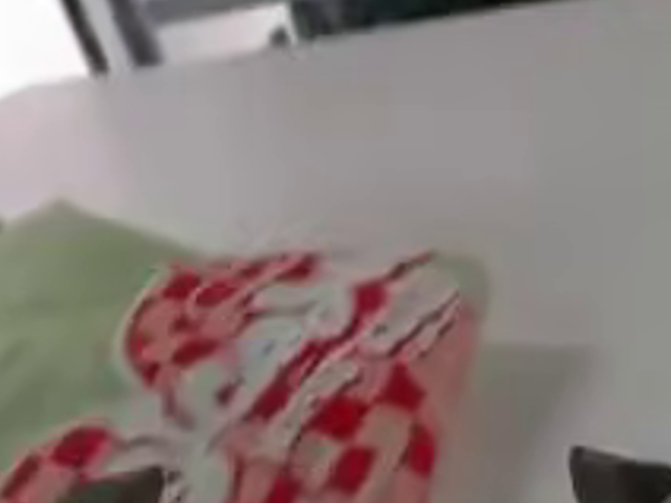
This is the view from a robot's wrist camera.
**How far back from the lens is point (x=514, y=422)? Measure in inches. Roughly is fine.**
approximately 11 in

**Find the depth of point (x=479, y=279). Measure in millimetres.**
approximately 339 mm

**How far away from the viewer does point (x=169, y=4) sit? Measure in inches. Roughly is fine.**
approximately 51 in

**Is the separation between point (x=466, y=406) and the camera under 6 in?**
no

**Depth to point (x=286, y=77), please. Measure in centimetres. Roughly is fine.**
approximately 60 cm

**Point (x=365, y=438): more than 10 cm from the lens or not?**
yes

